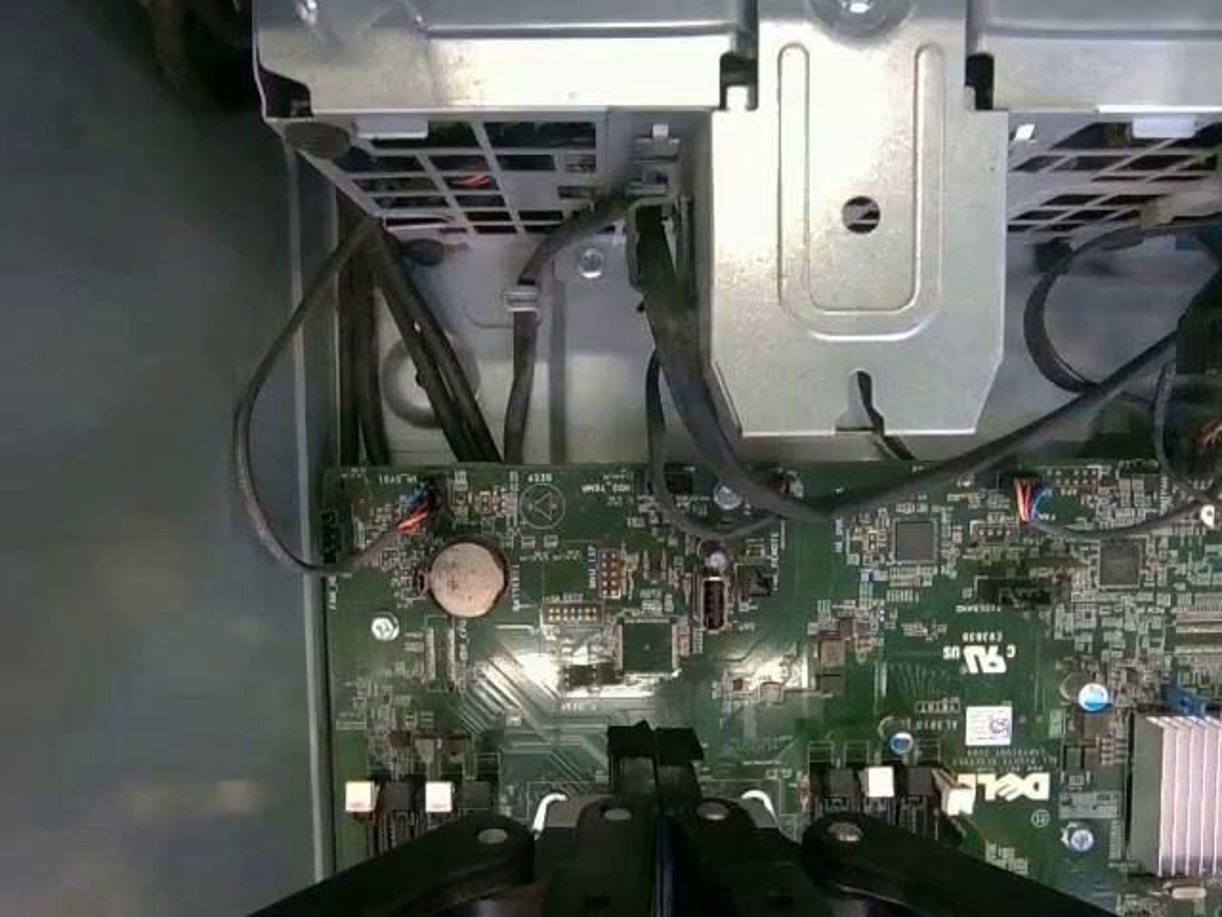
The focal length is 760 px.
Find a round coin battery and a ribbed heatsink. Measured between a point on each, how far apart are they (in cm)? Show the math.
Round coin battery: at (463, 575), depth ~ 20.3 cm
Ribbed heatsink: at (1175, 784), depth ~ 20.6 cm
Gap in the image plane ~ 20.4 cm
Depth gap = 20.6 - 20.3 = 0.3 cm
Total distance = sqrt(gap in the image plane**2 + depth gap**2) = sqrt(20.4**2 + 0.3**2) = 20.4 cm
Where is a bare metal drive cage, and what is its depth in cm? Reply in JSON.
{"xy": [860, 251], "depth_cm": 12.3}
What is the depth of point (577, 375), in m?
0.22
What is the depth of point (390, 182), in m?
0.16
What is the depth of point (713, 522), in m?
0.21
